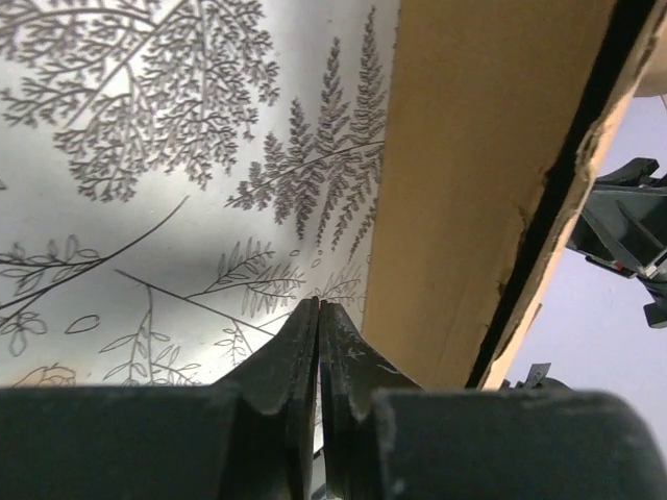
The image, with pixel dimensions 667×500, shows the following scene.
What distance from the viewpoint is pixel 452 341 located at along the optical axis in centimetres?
17.3

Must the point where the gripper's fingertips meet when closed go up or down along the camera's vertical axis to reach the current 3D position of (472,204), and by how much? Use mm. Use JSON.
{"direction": "up", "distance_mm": 35}

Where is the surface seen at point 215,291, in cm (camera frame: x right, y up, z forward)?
(-3.3, -1.2, 12.6)

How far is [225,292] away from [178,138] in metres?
0.050

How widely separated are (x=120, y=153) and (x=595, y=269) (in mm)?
840

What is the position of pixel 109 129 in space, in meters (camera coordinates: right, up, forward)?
(-0.041, 0.022, 0.082)

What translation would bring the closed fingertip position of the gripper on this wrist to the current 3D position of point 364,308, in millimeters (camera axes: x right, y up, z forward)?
(19, -9, 75)

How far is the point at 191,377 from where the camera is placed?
0.134 metres

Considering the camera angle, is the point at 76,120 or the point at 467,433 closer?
the point at 467,433

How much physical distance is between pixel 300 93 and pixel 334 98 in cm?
1.6

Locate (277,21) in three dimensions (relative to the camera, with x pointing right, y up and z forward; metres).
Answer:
(-0.013, 0.053, 0.103)

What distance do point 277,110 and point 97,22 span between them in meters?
0.049

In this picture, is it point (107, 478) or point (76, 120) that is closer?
point (107, 478)

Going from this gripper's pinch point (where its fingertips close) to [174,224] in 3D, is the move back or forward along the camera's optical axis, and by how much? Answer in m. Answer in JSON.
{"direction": "back", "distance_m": 0.046}

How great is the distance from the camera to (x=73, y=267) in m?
0.087

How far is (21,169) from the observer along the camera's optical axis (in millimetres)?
72

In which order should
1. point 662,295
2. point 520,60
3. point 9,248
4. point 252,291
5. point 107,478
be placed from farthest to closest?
point 662,295
point 252,291
point 520,60
point 9,248
point 107,478

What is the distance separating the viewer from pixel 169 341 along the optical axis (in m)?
0.119

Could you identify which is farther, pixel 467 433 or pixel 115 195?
pixel 115 195

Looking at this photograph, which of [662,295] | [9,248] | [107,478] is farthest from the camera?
[662,295]

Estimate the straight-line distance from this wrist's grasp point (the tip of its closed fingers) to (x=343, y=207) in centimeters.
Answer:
4.0

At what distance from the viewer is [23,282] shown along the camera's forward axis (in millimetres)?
80

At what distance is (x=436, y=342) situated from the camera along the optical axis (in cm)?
18.2

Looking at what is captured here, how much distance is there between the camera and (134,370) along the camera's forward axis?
113 mm

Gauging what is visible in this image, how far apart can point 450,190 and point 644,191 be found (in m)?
0.260

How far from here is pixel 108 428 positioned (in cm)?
3.1
